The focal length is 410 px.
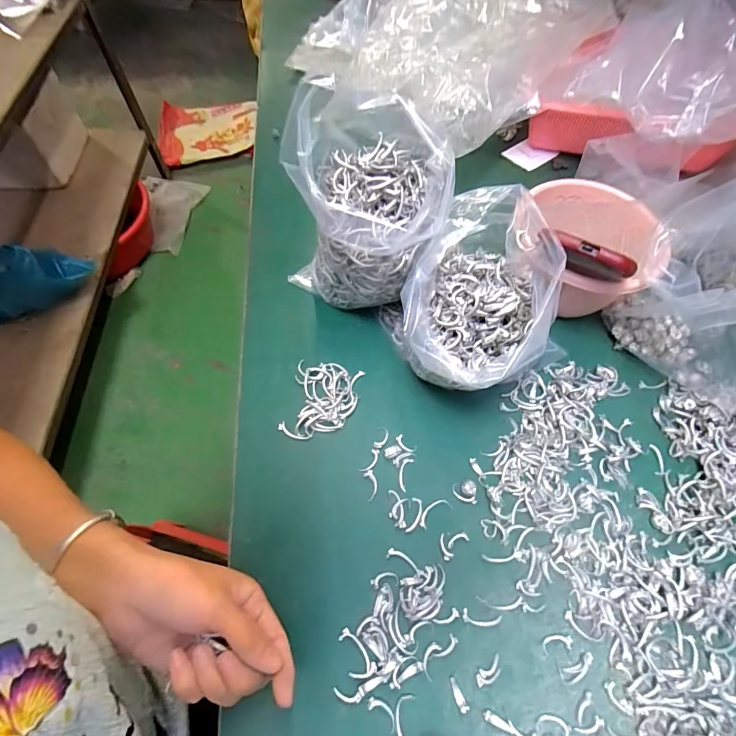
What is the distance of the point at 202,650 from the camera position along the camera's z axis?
0.245 meters

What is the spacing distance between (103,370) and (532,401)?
1269mm

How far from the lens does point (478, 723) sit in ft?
0.909

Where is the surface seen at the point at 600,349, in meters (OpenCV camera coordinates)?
(0.250, -0.019, 0.437)

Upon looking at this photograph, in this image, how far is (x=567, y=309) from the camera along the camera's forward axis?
1.424 ft

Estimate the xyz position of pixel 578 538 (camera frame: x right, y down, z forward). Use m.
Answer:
(0.174, 0.140, 0.335)

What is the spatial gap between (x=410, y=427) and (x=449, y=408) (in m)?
0.044

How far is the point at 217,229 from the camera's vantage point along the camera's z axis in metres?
1.449

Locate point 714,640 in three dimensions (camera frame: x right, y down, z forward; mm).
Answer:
(260, 204, 305)

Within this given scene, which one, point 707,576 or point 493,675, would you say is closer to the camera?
point 493,675

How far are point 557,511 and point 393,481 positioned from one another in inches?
5.50

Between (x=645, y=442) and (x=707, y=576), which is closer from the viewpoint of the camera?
(x=707, y=576)

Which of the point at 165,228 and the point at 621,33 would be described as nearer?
the point at 621,33

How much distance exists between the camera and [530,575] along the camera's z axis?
323 millimetres

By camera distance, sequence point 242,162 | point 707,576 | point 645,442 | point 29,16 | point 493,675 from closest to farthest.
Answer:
point 493,675 < point 707,576 < point 645,442 < point 29,16 < point 242,162

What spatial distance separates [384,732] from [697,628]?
9.66 inches

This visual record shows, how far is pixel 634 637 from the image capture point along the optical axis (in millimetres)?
304

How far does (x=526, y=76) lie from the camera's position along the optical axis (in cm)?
49.9

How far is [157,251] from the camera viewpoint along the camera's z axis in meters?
1.367

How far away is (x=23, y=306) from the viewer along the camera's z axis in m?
1.009

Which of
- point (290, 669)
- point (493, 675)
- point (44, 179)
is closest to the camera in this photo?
point (290, 669)

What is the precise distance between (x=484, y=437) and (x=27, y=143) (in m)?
1.534

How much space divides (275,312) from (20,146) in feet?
4.266
